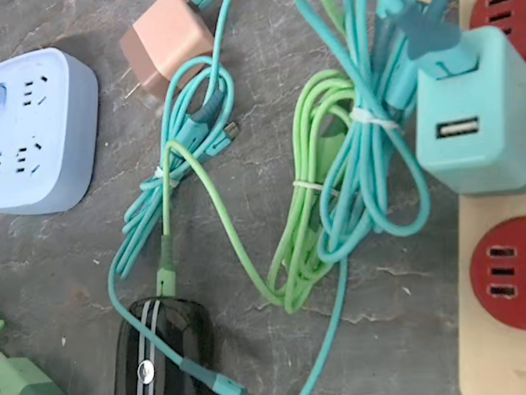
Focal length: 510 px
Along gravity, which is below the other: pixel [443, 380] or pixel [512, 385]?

pixel [443, 380]

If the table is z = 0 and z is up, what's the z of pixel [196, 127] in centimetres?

1.7 cm

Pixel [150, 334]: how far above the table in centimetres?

3.5 cm

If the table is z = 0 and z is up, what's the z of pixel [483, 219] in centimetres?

3.0 cm

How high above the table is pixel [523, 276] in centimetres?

3.3 cm

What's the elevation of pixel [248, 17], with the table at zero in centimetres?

0.0 cm

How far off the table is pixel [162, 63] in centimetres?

2.5 cm

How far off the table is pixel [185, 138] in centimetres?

1.8 cm

